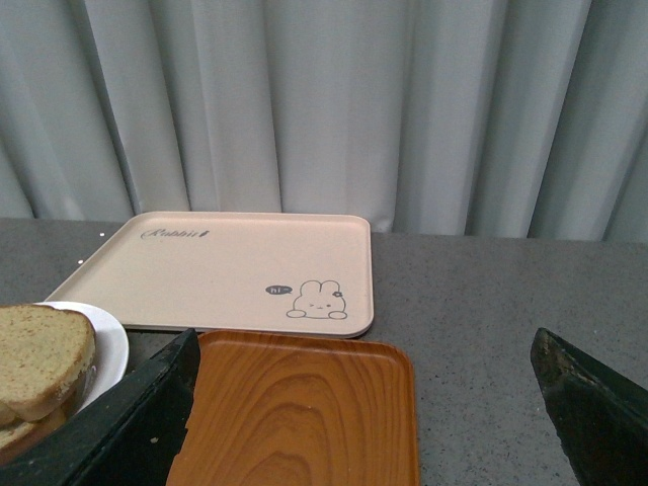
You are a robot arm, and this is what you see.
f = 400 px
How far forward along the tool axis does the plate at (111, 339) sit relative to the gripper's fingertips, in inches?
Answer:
8.2
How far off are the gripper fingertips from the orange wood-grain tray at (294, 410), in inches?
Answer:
10.8
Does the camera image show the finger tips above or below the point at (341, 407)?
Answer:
above
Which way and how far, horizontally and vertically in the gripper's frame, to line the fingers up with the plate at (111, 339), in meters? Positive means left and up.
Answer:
(0.210, -0.195)
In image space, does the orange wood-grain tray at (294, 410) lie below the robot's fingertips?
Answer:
yes
